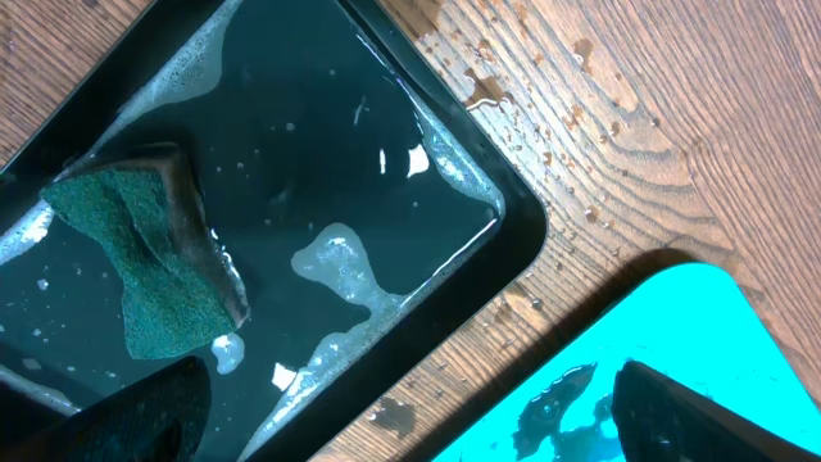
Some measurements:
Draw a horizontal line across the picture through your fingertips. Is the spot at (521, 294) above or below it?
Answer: Above
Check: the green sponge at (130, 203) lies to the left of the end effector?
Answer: Yep
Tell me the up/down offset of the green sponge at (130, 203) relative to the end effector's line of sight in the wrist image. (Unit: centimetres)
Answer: Up 0.7 centimeters
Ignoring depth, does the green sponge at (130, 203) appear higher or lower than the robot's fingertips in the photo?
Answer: Higher
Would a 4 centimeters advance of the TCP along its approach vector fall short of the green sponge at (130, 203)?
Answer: Yep
